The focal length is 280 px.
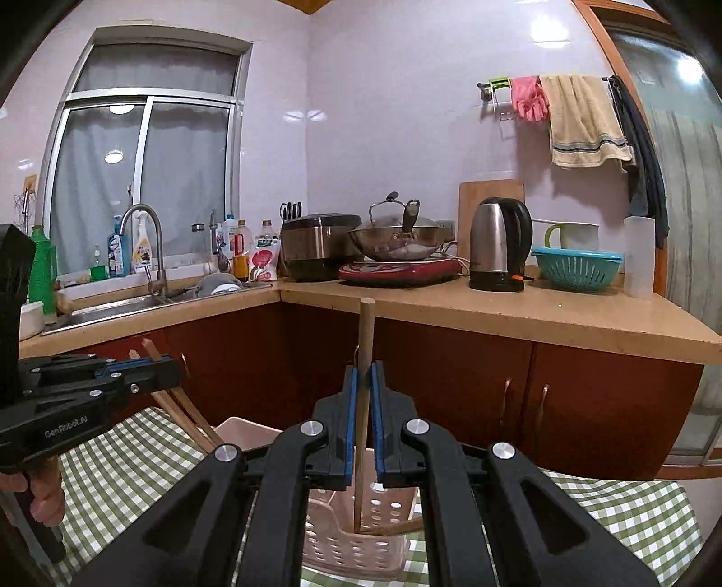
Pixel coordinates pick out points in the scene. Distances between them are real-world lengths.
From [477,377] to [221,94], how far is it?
1.897 m

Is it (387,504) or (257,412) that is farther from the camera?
(257,412)

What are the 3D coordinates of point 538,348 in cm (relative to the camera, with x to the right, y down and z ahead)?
(29.0, 7.4, 38.9)

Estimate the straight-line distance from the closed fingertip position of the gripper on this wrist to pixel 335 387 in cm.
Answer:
66.8

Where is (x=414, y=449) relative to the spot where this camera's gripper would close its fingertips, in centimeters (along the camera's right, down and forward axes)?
(1.3, 0.4, -6.1)

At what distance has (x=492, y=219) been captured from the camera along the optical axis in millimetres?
599

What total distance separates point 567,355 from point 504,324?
0.414 feet

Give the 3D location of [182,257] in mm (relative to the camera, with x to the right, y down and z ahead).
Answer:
(-897, -233, 1146)

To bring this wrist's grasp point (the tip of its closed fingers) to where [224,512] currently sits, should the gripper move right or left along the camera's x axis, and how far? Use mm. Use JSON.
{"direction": "left", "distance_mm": 32}

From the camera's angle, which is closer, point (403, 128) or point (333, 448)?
point (333, 448)

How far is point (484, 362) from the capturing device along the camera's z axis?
0.460 m

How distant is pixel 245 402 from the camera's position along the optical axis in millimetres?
768

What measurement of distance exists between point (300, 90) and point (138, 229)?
4.294ft

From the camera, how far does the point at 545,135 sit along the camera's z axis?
2.249 ft

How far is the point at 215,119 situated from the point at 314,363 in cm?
153.3

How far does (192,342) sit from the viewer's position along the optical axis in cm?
63.7

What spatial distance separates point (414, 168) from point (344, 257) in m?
0.518

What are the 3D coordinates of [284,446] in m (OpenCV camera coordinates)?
(-0.021, 0.038, 0.066)

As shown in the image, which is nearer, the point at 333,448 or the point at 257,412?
the point at 333,448

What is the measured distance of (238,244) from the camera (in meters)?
1.098

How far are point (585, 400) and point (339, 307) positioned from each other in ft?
1.872

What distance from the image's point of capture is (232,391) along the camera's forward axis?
734mm

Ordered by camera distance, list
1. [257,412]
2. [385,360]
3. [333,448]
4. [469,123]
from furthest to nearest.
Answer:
[469,123]
[257,412]
[385,360]
[333,448]

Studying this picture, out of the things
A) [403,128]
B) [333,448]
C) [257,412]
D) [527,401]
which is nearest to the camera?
[333,448]

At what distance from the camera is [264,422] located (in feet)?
2.694

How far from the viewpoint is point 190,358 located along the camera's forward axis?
63.4cm

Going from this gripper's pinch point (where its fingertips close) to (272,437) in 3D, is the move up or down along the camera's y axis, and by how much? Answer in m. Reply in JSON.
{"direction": "down", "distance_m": 0.088}
